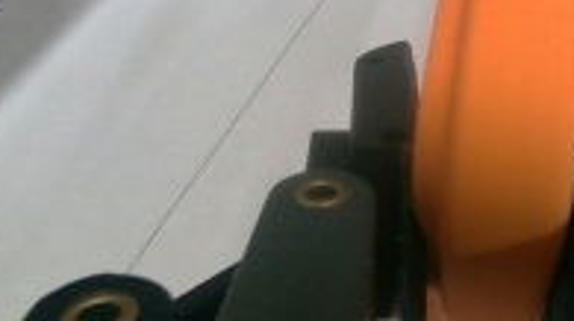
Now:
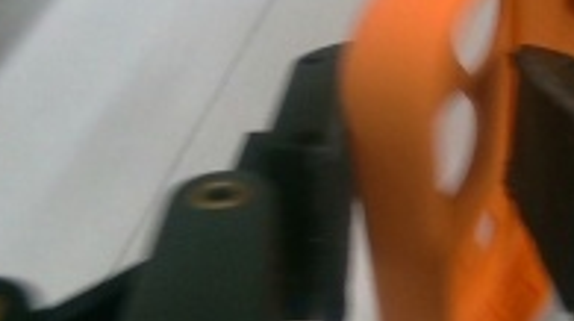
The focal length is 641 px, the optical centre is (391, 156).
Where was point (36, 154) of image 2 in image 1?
[85, 125]
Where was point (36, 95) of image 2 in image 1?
[89, 71]
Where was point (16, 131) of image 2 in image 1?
[67, 101]
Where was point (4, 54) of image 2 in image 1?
[62, 30]
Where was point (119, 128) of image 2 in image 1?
[164, 110]
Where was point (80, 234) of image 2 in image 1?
[120, 204]
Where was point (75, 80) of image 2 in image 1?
[126, 62]
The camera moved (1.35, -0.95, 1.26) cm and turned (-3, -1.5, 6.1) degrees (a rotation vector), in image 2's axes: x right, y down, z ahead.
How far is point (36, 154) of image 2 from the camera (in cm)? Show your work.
In image 1: (85, 125)
Lens distortion: small
With the camera's turn undone = (85, 125) rotated by (3, 1.5, -6.1) degrees = (101, 123)
Parallax in x = 101 - 36 = 65 px
Pixels from centre = 101 - 391 = -290 px
Depth = (focal length * move right - pixels from centre * move ahead) / parallax = (641 * 1.35 - (-290) * 1.26) / 65 = (865.35 - (-365.4)) / 65 = 1230.75 / 65 = 18.9 cm
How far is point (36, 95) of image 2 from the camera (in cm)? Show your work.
In image 1: (89, 71)
Lens distortion: small
With the camera's turn undone = (89, 71) rotated by (3, 1.5, -6.1) degrees = (98, 70)
Parallax in x = 98 - 36 = 62 px
Pixels from centre = 98 - 391 = -293 px
Depth = (focal length * move right - pixels from centre * move ahead) / parallax = (641 * 1.35 - (-293) * 1.26) / 62 = (865.35 - (-369.18)) / 62 = 1234.53 / 62 = 19.9 cm
